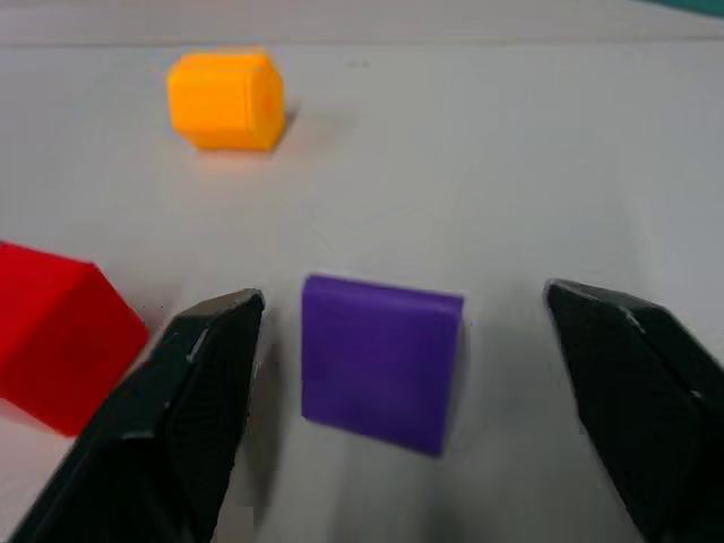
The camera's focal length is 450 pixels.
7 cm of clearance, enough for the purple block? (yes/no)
Yes.
